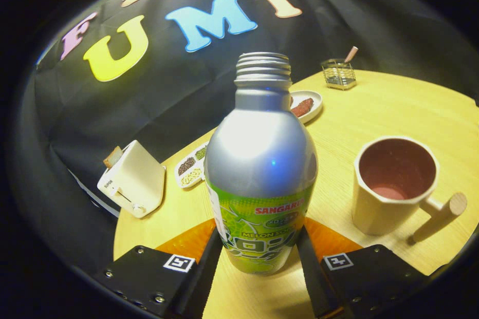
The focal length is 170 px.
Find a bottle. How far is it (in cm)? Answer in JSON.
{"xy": [260, 157], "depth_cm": 7.1}
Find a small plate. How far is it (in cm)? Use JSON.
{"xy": [301, 95], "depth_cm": 48.9}
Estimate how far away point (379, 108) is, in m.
0.32
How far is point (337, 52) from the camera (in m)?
0.74
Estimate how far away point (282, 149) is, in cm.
7.3
